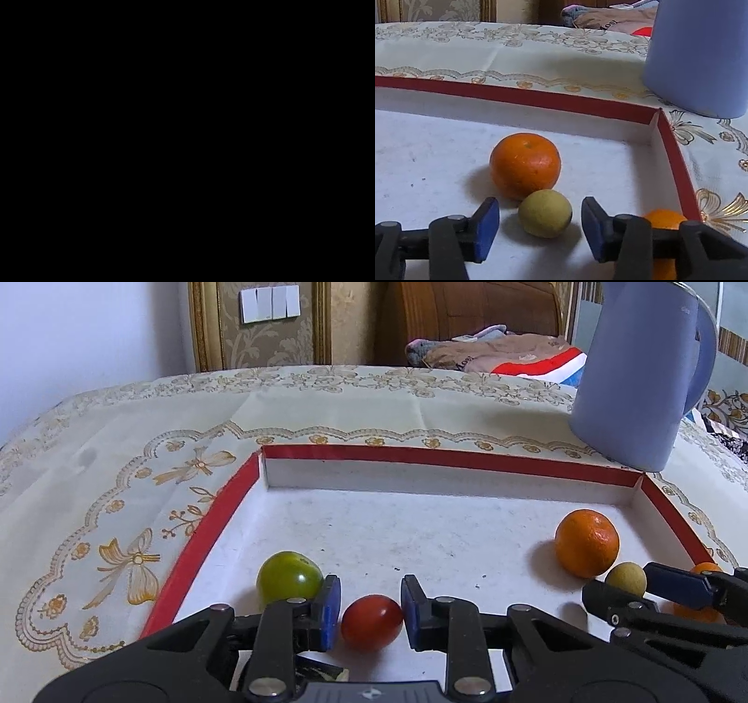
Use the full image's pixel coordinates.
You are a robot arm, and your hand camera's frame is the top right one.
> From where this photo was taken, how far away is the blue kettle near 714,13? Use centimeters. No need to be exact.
around 27 centimeters
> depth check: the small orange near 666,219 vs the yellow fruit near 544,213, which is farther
the yellow fruit
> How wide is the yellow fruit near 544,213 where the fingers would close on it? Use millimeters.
around 28 millimeters
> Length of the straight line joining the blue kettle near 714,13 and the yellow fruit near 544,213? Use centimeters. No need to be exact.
around 27 centimeters
